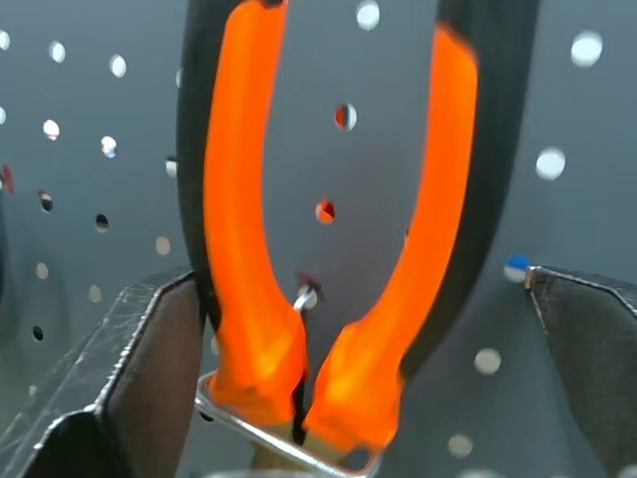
The distance separating the surface at (210, 106) and the surface at (157, 180) is roughly 7.8cm.
The image puts the surface at (80, 125) at a depth of 14.9cm.
The distance between the camera and the surface at (254, 344) comes out to 8.6cm.
The surface at (254, 344) and the surface at (461, 410) sit about 5.7cm from each other.
Comparing the surface at (210, 106) and the surface at (526, 322), the smaller distance from the camera belongs to the surface at (210, 106).
